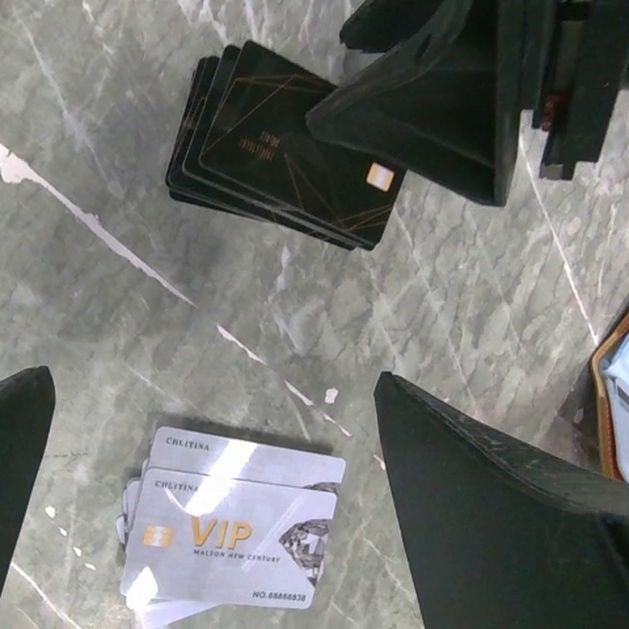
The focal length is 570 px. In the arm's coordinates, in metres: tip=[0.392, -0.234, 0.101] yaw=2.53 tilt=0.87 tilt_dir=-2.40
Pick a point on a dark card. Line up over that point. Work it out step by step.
Dark card: pixel (312, 176)
Spot straight below the gripper: (168, 351)
Offset right in the image ≈ 0.055 m
Offset up in the image ≈ 0.070 m
Image right, in the arm's axes = (cos(yaw), sin(yaw)) = (cos(2.53), sin(2.53)) = (-0.819, 0.574)
Image up, in the arm's axes = (-sin(yaw), cos(yaw)) = (-0.574, -0.819)
Move = offset right × image right + offset up × image up = 0.055 × (-0.819, 0.574) + 0.070 × (-0.574, -0.819) = (-0.085, -0.026) m
New position = tip + move = (0.392, -0.234) + (-0.085, -0.026) = (0.307, -0.260) m
Length of the move = √((-0.085)² + (-0.026)²) = 0.089 m
Lined up before the move (within 0.02 m)? 0.089 ≥ 0.02, so no
